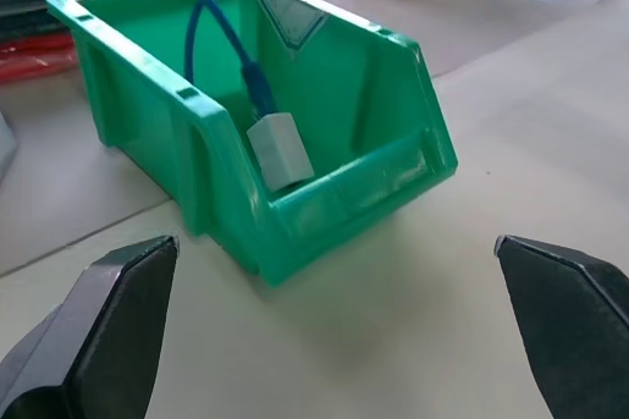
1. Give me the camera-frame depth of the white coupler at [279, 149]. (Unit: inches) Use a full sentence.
The white coupler at [279, 149] has a depth from the camera of 9.7 in.
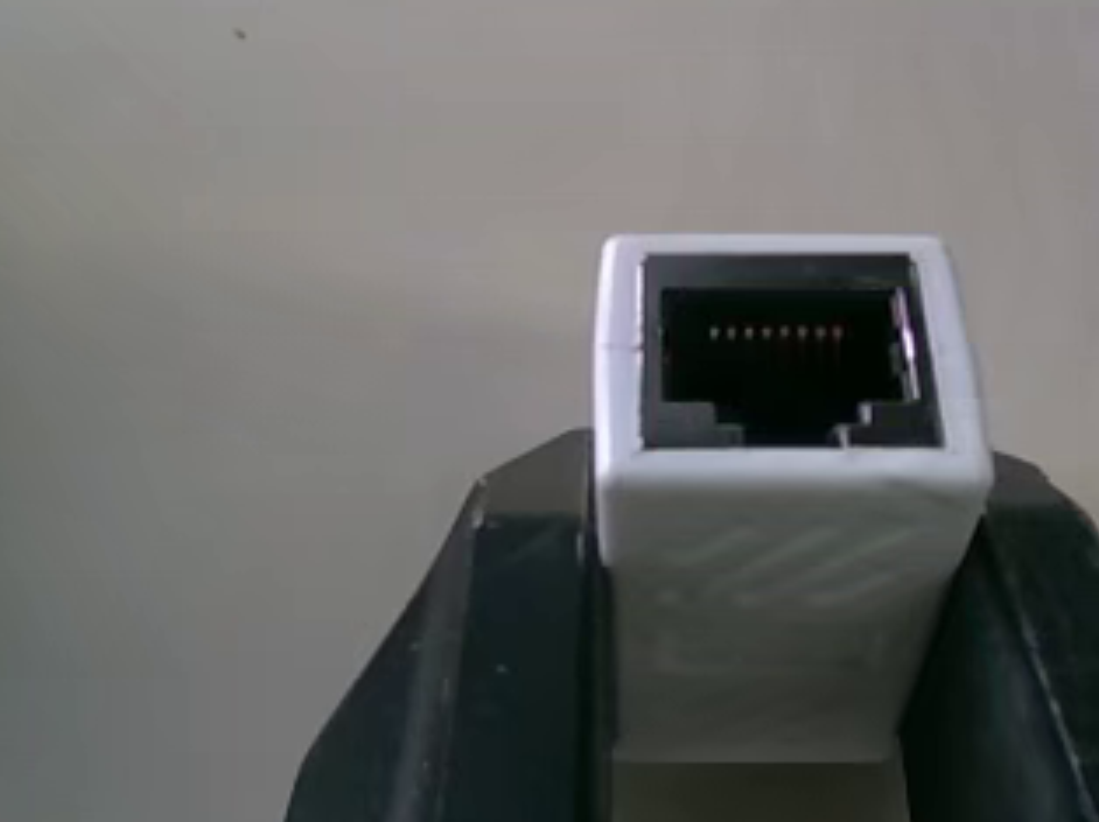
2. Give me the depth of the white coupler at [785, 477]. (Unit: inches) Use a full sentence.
The white coupler at [785, 477] has a depth from the camera of 2.9 in.
